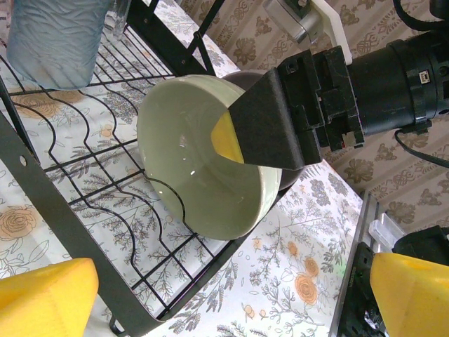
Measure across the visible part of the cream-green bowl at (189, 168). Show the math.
Actual span ≈ 14.6 cm
Opposite edges: (170, 79), (243, 235)
Span in pixels = sqrt((243 - 170)^2 + (235 - 79)^2) = 172 px
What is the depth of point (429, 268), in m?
0.077
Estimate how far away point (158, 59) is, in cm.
49.1
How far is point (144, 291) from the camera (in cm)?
24.9
